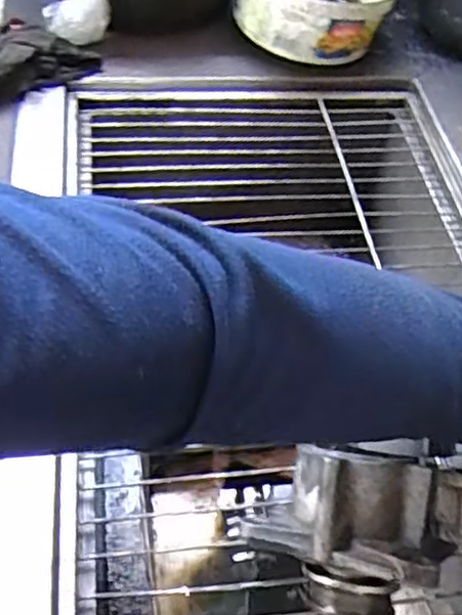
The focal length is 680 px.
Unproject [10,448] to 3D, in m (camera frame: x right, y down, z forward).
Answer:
(-0.081, 0.052, 0.250)

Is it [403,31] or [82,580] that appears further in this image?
[403,31]

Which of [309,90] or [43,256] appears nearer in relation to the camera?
[43,256]

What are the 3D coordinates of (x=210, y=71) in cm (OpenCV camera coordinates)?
(-2.6, -29.5, 83.4)

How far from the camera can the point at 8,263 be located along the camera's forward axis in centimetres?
21.1

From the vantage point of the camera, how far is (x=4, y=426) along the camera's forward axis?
0.760 ft

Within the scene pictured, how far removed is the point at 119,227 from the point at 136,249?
0.013m

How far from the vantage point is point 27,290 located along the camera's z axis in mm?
213

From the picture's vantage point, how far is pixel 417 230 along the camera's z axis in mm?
735

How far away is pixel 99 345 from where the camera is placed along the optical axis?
0.229 m

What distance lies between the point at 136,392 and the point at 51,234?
0.066m

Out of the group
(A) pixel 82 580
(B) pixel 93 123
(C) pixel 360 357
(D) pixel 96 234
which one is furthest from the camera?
(B) pixel 93 123

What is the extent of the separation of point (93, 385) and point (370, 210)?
1.858 ft

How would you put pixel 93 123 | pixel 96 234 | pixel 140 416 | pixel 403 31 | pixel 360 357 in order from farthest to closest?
pixel 403 31 > pixel 93 123 > pixel 360 357 > pixel 140 416 > pixel 96 234

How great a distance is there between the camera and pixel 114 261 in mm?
242

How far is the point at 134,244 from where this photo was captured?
0.834ft

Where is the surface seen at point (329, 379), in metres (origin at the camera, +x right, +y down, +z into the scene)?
(0.045, 0.032, 0.312)

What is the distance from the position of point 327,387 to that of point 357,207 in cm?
46.7

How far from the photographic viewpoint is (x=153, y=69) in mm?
827

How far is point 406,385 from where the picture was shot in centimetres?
33.0

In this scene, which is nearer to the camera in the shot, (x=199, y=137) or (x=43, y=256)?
(x=43, y=256)

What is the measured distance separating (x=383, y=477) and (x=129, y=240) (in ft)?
0.868
